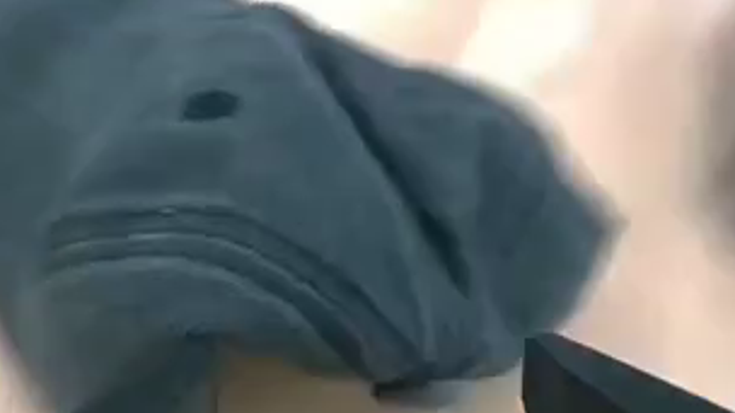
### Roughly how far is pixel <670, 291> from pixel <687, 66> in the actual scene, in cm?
13.3 centimeters

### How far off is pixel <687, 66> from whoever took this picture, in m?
0.366 meters

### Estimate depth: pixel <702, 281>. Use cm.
28.4 centimeters

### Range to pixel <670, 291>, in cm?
27.7 centimeters

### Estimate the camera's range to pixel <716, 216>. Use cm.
30.7 centimeters

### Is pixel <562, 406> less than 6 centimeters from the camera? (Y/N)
N

